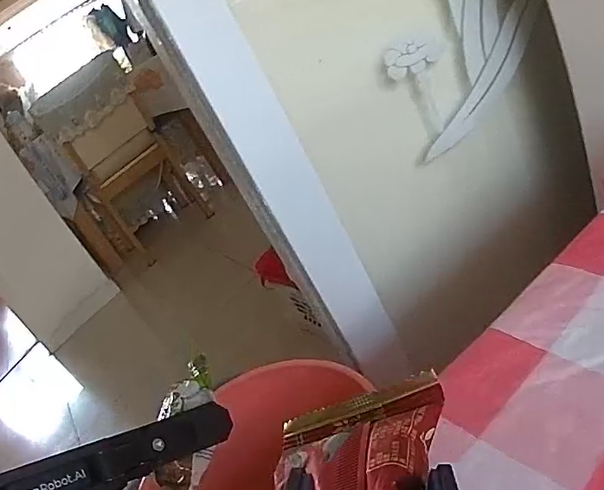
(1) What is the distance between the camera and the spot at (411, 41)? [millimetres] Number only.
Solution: 488
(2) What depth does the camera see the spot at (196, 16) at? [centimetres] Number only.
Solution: 35.6
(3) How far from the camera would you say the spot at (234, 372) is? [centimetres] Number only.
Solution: 138.9
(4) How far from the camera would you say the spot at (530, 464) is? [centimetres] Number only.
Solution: 19.0
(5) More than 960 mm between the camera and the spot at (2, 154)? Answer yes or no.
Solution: Yes.
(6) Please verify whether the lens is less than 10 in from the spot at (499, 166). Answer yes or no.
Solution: No.
